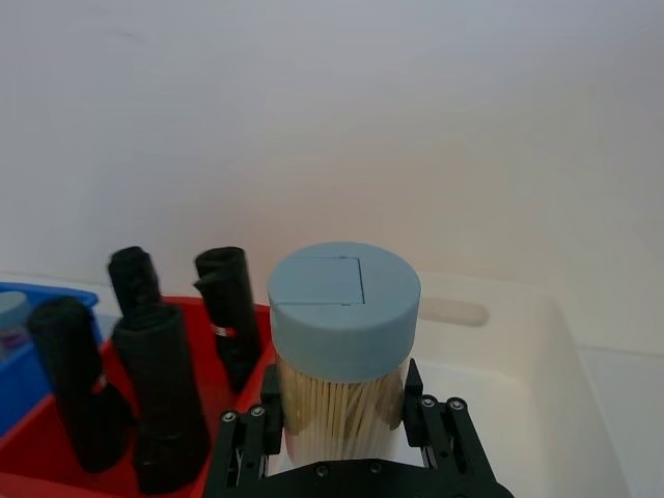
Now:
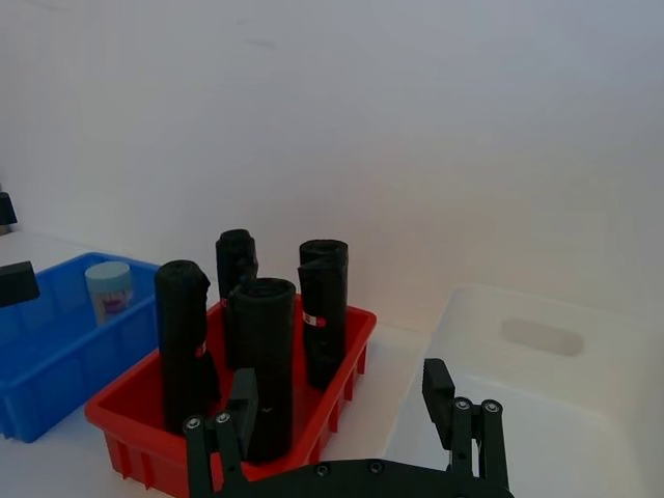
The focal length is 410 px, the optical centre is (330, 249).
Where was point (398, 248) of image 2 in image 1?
[311, 237]
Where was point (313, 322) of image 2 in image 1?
[223, 332]
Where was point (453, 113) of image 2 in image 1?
[343, 97]
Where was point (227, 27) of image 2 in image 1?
[89, 18]
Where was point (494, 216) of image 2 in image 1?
[397, 197]
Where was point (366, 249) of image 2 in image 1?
[280, 242]
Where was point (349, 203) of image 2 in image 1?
[254, 198]
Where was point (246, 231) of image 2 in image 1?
[139, 249]
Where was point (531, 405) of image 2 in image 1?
[448, 376]
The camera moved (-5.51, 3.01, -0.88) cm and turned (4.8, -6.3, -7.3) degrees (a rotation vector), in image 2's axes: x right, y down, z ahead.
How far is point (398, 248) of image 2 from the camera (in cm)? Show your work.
In image 1: (311, 237)
Lens distortion: small
With the camera's turn undone = (311, 237) rotated by (-4.8, 6.3, 7.3) degrees = (356, 272)
Parallax in x = 356 - 398 = -42 px
Pixels from centre = 356 - 330 = 26 px
Depth = (focal length · move right - pixels from centre · move ahead) / parallax = (410 · (-5.51) - 26 · (-0.88)) / (-42) = (-2259.1 - (-22.88)) / (-42) = -2236.22 / (-42) = 53.2 cm
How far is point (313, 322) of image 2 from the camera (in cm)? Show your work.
In image 1: (223, 332)
Lens distortion: small
With the camera's turn undone = (223, 332) rotated by (-4.8, 6.3, 7.3) degrees = (257, 354)
Parallax in x = 257 - 313 = -56 px
Pixels from centre = 257 - 330 = -73 px
Depth = (focal length · move right - pixels from centre · move ahead) / parallax = (410 · (-5.51) - (-73) · (-0.88)) / (-56) = (-2259.1 - 64.24) / (-56) = -2323.34 / (-56) = 41.5 cm
